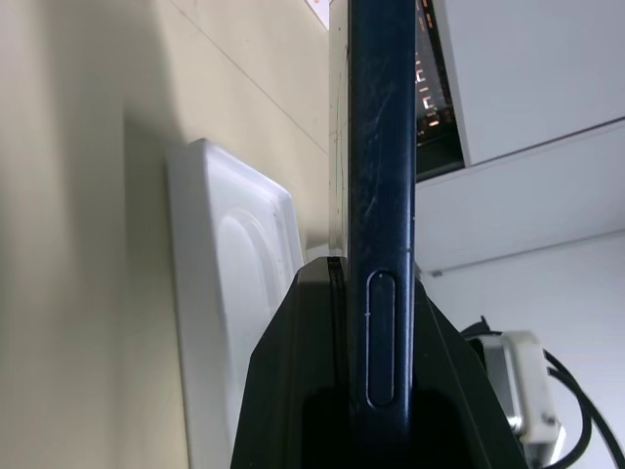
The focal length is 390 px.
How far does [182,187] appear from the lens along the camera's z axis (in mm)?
171

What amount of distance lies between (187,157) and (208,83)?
76 millimetres

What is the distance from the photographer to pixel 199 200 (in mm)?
169

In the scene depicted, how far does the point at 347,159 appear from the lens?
6.1 centimetres

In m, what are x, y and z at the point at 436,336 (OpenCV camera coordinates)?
(0.022, 0.018, 0.069)

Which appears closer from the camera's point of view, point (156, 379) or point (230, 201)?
point (156, 379)

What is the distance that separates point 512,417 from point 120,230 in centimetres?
17.9

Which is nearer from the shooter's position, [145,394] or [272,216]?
[145,394]

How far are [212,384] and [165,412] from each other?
2.1 centimetres

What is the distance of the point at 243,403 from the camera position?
0.061 metres

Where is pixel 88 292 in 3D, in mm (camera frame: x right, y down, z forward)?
(-71, 18, 121)

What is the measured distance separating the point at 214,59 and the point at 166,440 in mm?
214

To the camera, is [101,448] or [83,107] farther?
[83,107]

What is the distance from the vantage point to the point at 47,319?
0.352 ft

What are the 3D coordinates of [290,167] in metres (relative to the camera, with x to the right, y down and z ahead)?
(-0.018, -0.056, 0.311)

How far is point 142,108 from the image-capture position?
16.8cm

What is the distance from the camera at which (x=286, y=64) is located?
1.212ft

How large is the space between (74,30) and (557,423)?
0.832ft

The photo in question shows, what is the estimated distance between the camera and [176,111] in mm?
190

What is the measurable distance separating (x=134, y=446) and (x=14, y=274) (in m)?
0.064

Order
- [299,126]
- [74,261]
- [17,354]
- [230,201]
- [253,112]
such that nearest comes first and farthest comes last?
1. [17,354]
2. [74,261]
3. [230,201]
4. [253,112]
5. [299,126]

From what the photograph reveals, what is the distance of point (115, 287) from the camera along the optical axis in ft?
0.428

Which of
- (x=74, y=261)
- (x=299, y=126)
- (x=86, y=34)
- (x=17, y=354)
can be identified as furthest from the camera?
(x=299, y=126)
